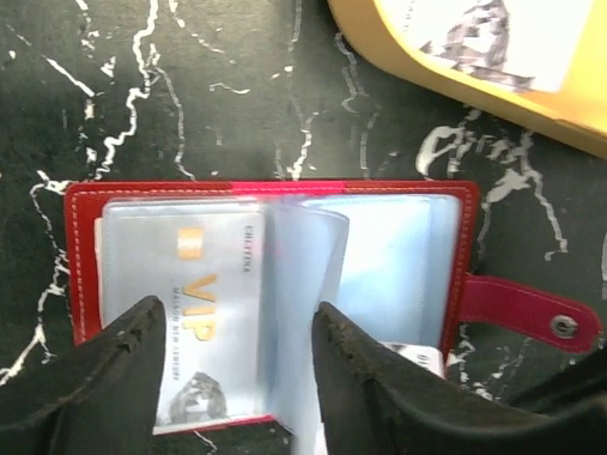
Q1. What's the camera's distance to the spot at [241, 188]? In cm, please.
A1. Roughly 18.8 centimeters from the viewpoint.

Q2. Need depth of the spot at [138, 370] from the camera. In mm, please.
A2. 102 millimeters, roughly.

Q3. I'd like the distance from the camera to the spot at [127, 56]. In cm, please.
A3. Depth: 16.6 centimeters.

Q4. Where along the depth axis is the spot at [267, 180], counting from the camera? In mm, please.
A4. The depth is 193 millimeters.

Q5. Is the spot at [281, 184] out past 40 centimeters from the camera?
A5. no

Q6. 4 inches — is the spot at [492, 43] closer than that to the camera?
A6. no

